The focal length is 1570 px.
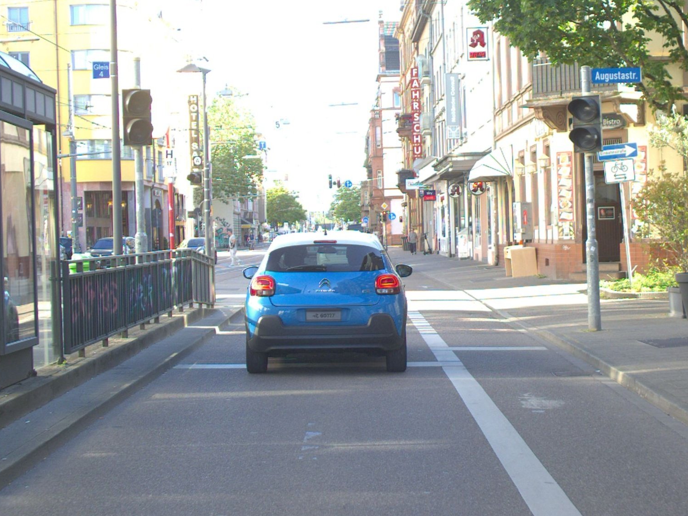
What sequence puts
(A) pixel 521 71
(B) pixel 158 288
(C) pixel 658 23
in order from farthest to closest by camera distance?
(A) pixel 521 71 → (C) pixel 658 23 → (B) pixel 158 288

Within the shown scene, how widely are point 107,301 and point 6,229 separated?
4025 millimetres

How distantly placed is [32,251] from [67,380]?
119cm

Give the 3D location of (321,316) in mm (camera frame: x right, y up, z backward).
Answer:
(-229, -572, -15583)

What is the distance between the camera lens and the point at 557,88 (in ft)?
119

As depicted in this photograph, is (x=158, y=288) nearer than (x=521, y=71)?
Yes

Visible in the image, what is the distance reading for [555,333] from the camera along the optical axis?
21.9 metres

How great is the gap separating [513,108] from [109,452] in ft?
132

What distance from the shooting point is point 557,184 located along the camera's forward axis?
131 feet

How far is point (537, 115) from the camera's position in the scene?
42.7 m

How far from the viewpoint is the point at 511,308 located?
28.4 metres

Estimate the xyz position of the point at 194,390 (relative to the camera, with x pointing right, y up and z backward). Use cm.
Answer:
(-139, -123, -1462)

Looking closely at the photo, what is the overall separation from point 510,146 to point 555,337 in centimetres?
2608

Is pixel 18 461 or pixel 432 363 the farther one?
pixel 432 363

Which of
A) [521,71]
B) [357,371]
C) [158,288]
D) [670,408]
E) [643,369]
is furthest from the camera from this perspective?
[521,71]

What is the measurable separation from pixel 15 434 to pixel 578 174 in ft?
90.5

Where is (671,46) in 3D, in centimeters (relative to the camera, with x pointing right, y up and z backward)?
(745, 478, -3550)

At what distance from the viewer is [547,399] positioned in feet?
44.4

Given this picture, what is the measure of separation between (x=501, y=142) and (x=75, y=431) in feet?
145

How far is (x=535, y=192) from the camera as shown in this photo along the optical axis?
147 ft

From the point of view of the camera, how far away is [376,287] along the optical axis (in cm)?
1569

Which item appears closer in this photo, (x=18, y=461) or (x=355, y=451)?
(x=18, y=461)

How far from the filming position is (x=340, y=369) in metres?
16.7
